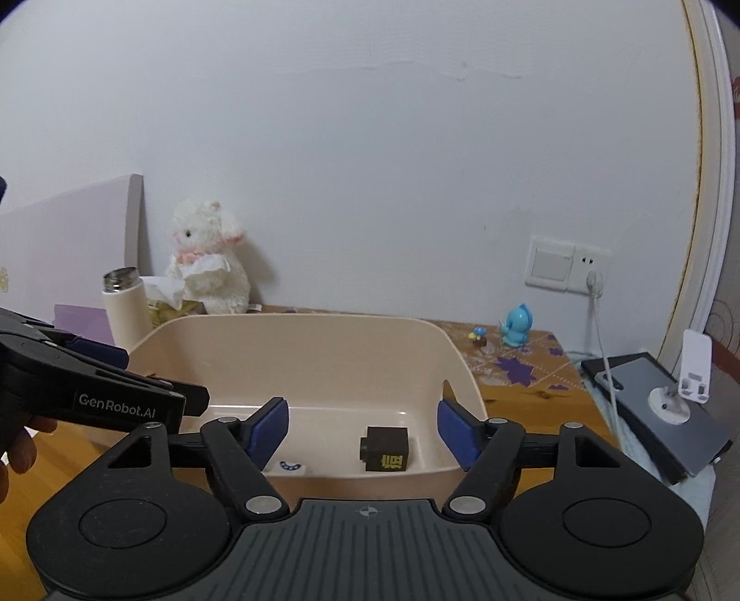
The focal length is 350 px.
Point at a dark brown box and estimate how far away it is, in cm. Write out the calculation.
Location: (386, 448)
Edges: (359, 449), (409, 449)
Span in pixels = 409 − 359 = 50 px
Physical span ≈ 4.7 cm
Distance = focal length × physical span ÷ span in pixels = 350 × 4.7 ÷ 50 = 32.9 cm
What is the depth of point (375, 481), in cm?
17.4
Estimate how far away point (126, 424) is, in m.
0.11
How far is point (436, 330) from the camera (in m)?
0.33
